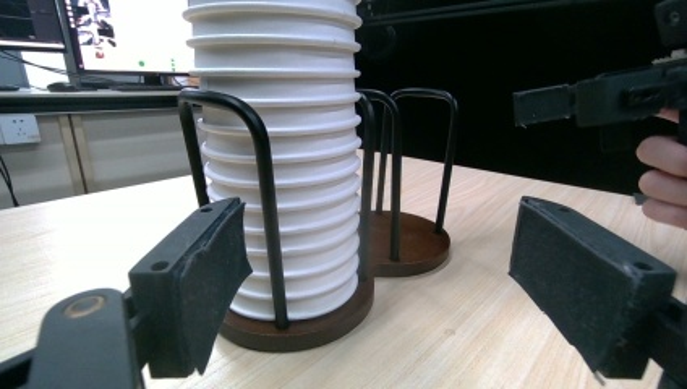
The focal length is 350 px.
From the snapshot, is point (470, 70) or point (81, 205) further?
point (470, 70)

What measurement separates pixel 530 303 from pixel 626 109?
12.5cm

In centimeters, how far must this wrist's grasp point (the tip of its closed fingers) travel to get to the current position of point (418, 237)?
19.1

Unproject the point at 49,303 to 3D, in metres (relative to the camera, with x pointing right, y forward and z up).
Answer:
(-0.185, 0.220, -0.070)

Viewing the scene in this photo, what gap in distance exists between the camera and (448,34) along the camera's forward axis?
120.3 cm

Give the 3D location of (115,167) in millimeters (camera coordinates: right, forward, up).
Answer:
(-866, 1334, 100)

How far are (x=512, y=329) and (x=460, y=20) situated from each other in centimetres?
119.0

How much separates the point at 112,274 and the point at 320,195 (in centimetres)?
18.7

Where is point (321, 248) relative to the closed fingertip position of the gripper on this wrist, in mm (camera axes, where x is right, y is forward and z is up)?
(-21, 69, -22)

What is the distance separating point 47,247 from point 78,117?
117.4 cm

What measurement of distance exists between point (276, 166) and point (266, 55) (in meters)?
0.05

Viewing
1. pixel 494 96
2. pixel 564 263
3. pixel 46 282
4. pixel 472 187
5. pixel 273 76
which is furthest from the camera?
pixel 494 96

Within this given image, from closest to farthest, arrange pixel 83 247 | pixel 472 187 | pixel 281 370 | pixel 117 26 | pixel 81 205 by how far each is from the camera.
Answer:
1. pixel 281 370
2. pixel 83 247
3. pixel 81 205
4. pixel 472 187
5. pixel 117 26

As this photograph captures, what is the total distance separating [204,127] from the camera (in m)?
0.17

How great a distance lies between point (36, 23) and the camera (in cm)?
130.4

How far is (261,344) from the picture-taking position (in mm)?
180

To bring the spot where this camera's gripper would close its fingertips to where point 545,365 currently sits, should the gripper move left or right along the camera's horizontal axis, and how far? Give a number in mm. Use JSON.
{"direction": "right", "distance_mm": 92}

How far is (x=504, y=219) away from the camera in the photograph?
1.192 feet

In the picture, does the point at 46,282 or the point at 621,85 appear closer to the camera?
the point at 621,85

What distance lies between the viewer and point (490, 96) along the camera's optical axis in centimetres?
113.3

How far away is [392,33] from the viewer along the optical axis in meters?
1.34

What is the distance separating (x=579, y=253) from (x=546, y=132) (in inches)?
44.42

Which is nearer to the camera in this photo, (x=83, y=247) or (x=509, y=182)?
(x=83, y=247)

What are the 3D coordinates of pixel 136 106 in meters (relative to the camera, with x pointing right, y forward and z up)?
(-0.603, 1.024, 0.258)

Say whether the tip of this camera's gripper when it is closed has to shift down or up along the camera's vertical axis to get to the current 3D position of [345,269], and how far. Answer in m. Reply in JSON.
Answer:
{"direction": "down", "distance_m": 0.037}

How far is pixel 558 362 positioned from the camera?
0.582ft

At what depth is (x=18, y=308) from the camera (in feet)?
0.70
